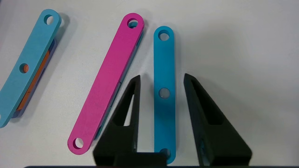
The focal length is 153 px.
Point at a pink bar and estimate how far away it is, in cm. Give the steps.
Position in the image: (109, 76)
Edges: (76, 154), (138, 14)
Apparent span = sqrt((138 - 76)^2 + (154 - 14)^2) = 153 px
Actual span: about 13.0 cm
Depth = focal length * actual span / apparent span = 153 * 13.0 / 153 = 13.0 cm
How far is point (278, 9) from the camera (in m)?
0.132
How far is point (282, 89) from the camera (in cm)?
12.7
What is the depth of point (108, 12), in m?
0.146
